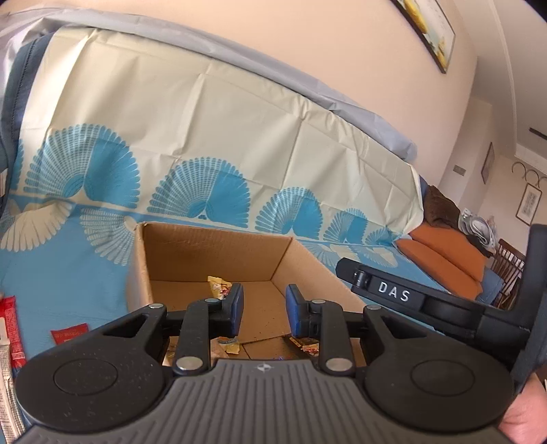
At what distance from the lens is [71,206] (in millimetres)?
395

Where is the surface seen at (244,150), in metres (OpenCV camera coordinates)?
(-0.054, -0.203, 0.635)

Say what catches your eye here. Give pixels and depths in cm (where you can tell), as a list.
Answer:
- small red sachet (68, 335)
- orange cushion (441, 263): 104.7 cm
- blue fan-print sheet (61, 273): 30.7 cm
- yellowish packet (218, 285): 35.8 cm
- long red stick packet (12, 327)
- dark brown cracker packet (304, 345): 36.6 cm

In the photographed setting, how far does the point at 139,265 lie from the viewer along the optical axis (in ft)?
0.80

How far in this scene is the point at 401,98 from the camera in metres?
1.07

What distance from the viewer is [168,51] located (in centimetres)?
45.0

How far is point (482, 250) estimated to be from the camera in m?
1.01

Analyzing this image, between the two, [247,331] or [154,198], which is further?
[154,198]

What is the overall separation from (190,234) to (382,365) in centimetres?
33.9

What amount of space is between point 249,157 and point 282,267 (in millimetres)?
318

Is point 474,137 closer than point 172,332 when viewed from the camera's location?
No

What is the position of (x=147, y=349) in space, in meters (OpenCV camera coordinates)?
(-0.036, 0.037, 0.065)

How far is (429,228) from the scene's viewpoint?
1.19m

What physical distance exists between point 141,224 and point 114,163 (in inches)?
9.91

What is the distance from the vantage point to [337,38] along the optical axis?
76.2 centimetres

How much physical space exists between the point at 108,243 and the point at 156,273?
0.16 metres

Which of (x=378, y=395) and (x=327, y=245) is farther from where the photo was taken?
(x=327, y=245)

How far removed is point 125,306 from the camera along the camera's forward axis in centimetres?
33.0
